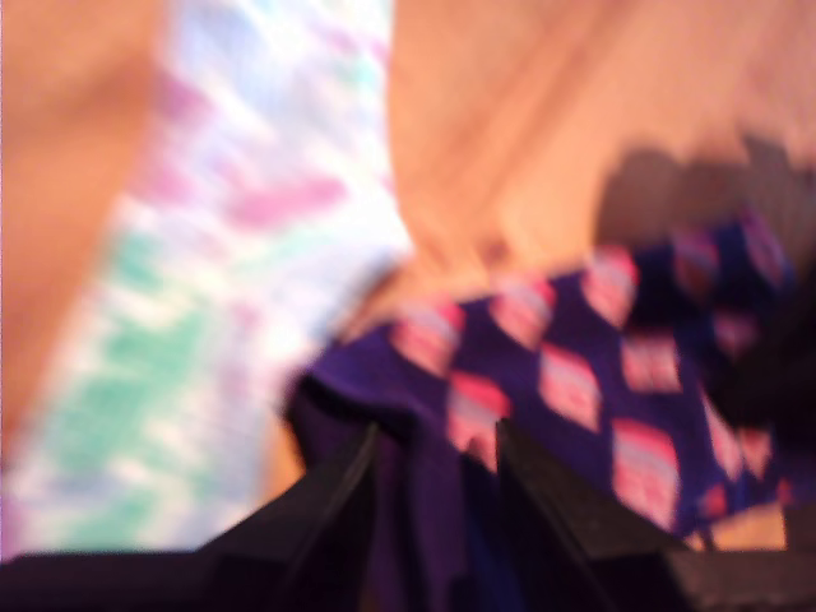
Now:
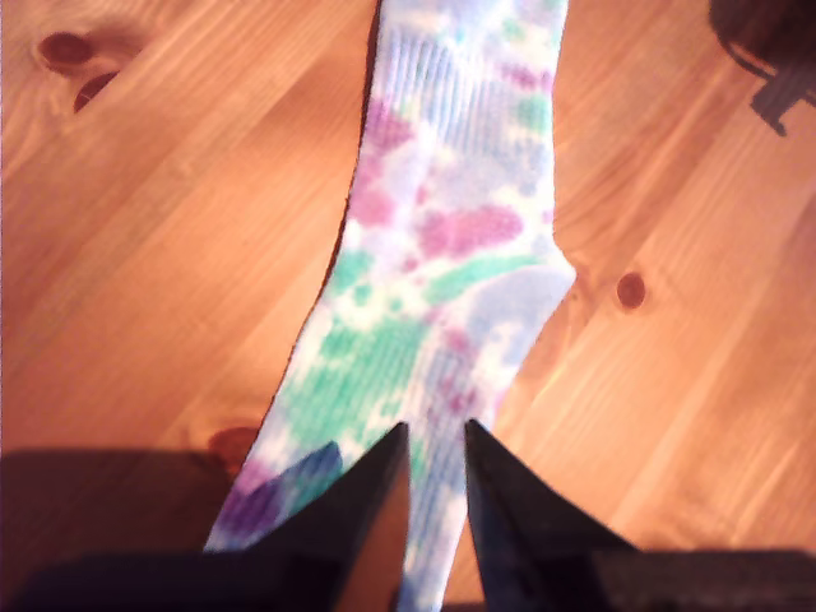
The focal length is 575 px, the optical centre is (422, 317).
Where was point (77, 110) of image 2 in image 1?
out of view
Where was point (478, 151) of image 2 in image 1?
[297, 120]
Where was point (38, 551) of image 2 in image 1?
out of view
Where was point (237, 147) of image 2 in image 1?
[21, 146]
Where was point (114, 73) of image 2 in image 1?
out of view
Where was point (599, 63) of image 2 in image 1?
[441, 29]
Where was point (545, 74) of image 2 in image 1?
[372, 39]
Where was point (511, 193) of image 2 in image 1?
[338, 160]
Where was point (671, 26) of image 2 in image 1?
out of view
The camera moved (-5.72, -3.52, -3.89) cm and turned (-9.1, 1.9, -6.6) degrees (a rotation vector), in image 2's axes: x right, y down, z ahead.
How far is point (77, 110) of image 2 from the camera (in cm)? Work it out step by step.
Match in image 1: out of view, so can't triangulate
Depth by eye: about 19.5 cm
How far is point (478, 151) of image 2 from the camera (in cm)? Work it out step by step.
Match in image 1: (297, 120)
Lens distortion: small
Without the rotation = (297, 120) rotated by (9.1, -1.9, 6.6) degrees = (298, -6)
Disparity in x = 298 - 478 = -180 px
Pixels from centre = 298 - 422 = -124 px
Depth = (focal length * move right - pixels from centre * move ahead) / disparity = (575 * (-5.72) - (-124) * (-3.89)) / (-180) = (-3289 - 482.36) / (-180) = -3771.36 / (-180) = 21.0 cm
